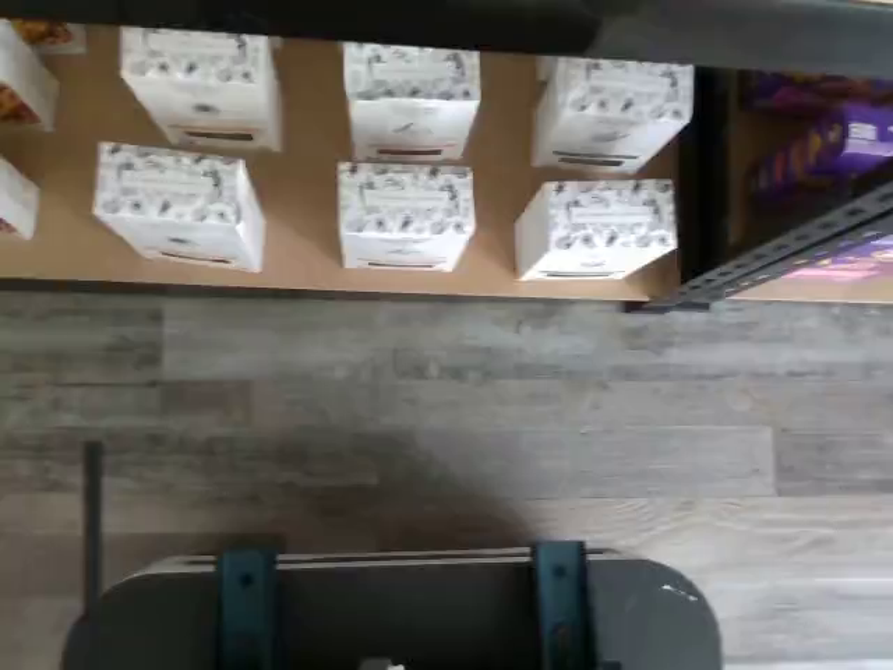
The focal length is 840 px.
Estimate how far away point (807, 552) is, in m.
1.031
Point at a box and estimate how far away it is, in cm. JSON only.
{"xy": [405, 215], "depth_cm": 76.0}
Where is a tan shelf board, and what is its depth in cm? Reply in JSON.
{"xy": [73, 247], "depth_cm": 90.7}
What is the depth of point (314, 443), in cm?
98.4
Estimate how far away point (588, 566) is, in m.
0.652
